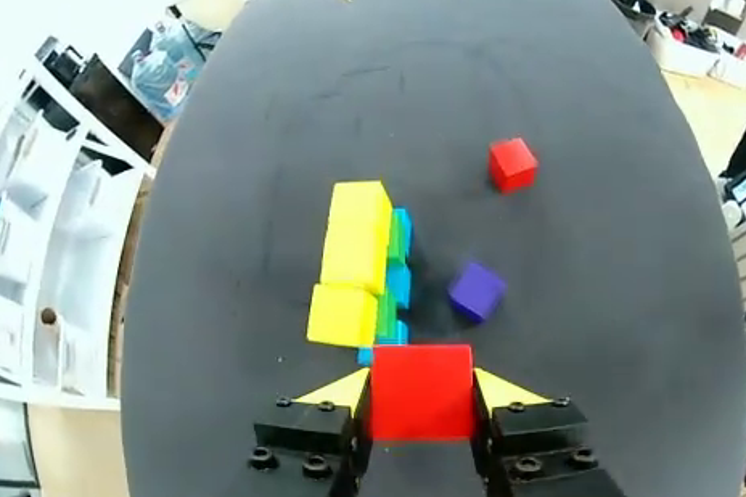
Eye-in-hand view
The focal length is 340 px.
If I drew a straight line from the purple cube at [478, 290] to the yellow cube at [343, 314], how long would it be? I need it in cm.
9.9

Not the length, the width: how wide is the purple cube at [478, 290]? I need it in cm.
3.2

Depth-wise, the yellow cube at [343, 314] or the red cube at [422, 383]: which comes first?
red cube

